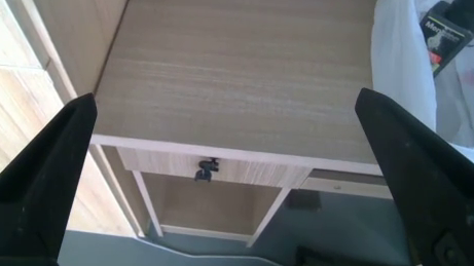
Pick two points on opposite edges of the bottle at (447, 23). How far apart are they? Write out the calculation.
Real size ≈ 6.3 cm
Endpoints: (430, 9), (469, 42)
Size in the image = √((469 - 430)² + (42 - 9)²) = 51 px
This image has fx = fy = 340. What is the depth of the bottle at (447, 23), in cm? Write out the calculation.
Distance = focal length · real size / size in the image = 340 · 6.3 / 51 = 42.0 cm
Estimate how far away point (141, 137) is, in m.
0.43
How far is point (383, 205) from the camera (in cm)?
110.8
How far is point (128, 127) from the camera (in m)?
0.44
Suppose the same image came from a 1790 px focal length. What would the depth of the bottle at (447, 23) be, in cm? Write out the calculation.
Distance = focal length · real size / size in the image = 1790 · 6.3 / 51 = 221.1 cm
